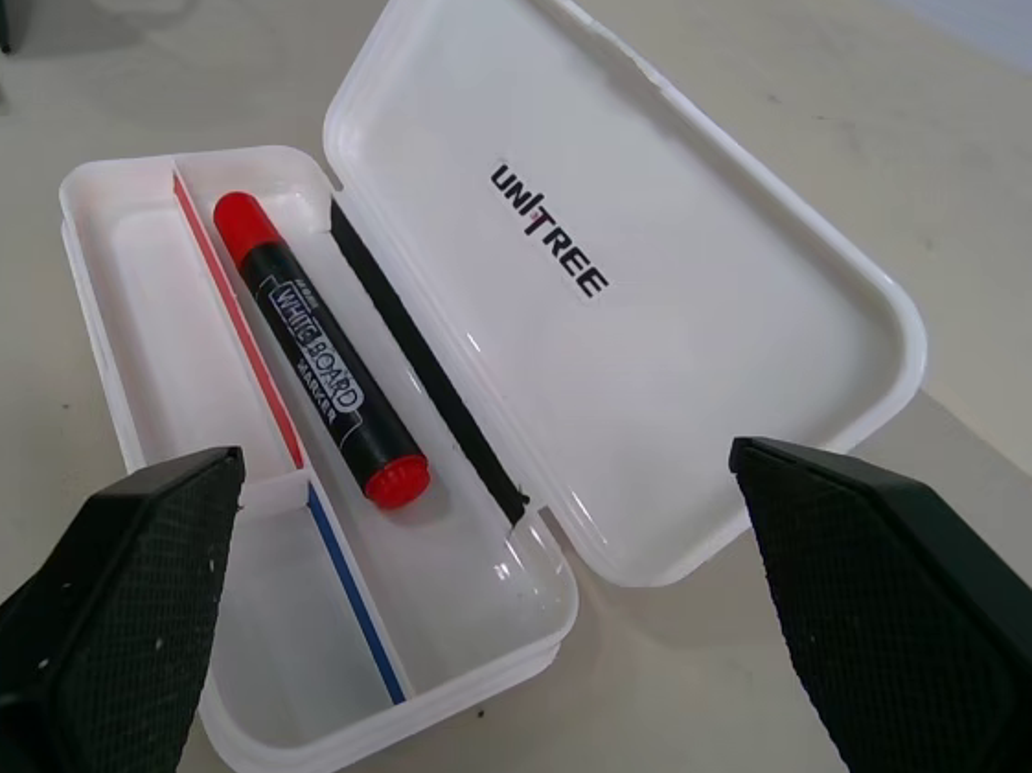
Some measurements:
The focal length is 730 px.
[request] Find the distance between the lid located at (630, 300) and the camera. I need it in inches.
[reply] Close to 7.0 in.
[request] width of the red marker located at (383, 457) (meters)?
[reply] Probably around 0.016 m.
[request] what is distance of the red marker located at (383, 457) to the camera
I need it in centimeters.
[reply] Approximately 18.2 cm.
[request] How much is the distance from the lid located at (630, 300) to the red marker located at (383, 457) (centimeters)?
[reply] Looks like 7.2 cm.
